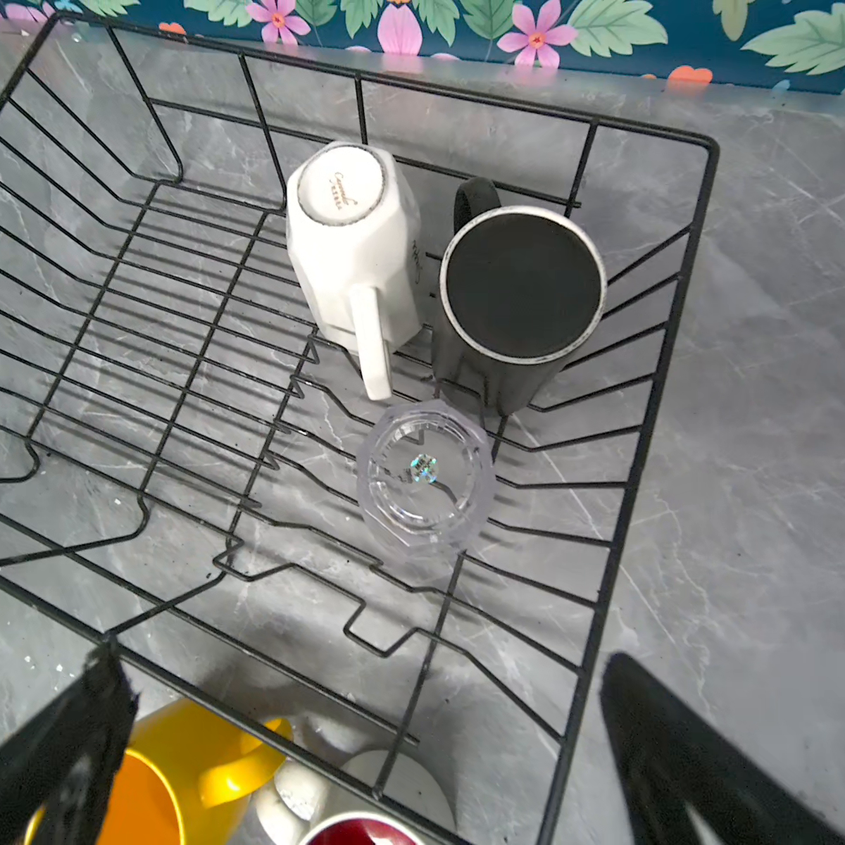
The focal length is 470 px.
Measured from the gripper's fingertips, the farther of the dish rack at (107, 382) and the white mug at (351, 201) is the dish rack.
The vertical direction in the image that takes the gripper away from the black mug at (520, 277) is down.
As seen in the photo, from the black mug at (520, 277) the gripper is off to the left.
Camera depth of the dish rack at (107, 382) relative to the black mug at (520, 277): farther.
